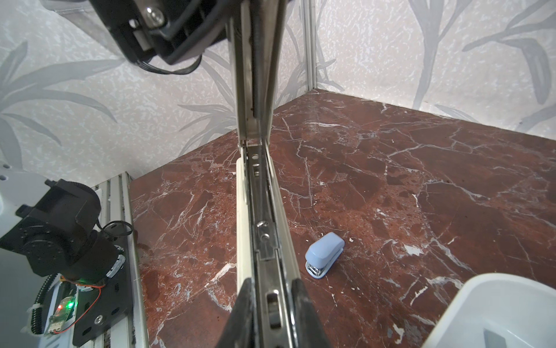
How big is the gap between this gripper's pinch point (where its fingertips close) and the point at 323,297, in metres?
0.190

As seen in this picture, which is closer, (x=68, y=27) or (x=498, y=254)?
(x=498, y=254)

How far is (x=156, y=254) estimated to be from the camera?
13.50 inches

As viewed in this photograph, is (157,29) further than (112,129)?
No

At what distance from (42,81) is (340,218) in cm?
66.7

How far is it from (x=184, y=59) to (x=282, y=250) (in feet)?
0.306

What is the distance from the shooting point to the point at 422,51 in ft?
1.607

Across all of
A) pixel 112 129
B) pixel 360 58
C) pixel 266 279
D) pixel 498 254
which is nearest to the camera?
pixel 266 279

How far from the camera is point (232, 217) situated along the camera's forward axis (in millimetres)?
371

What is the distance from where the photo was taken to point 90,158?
20.53 inches

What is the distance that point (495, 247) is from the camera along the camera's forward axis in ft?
0.822

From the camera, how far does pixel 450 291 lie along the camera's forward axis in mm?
227

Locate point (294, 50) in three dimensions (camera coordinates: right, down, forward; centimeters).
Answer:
(8.7, -43.0, 72.1)

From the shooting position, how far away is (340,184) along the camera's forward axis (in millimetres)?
378

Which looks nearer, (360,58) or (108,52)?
(108,52)

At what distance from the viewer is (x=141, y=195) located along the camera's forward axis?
18.75 inches

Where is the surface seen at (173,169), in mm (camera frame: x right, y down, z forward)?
(-267, -15, 535)

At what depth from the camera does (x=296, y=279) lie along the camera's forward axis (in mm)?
77

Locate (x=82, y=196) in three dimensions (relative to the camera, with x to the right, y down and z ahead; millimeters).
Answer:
(-270, 28, 280)

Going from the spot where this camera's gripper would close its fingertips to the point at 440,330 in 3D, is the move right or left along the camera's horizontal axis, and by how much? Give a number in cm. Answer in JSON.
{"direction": "right", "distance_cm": 13.7}

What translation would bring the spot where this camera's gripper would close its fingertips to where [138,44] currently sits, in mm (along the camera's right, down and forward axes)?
(-69, -116, 10)

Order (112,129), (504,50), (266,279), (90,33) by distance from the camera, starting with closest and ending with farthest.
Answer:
1. (266,279)
2. (504,50)
3. (90,33)
4. (112,129)

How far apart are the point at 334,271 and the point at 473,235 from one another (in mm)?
195

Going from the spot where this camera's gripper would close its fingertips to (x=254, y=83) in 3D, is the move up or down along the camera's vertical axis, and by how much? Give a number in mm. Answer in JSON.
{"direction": "up", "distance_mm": 94}

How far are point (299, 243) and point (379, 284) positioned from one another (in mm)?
113

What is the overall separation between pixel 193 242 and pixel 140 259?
95 mm

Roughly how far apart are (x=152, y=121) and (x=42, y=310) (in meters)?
0.430
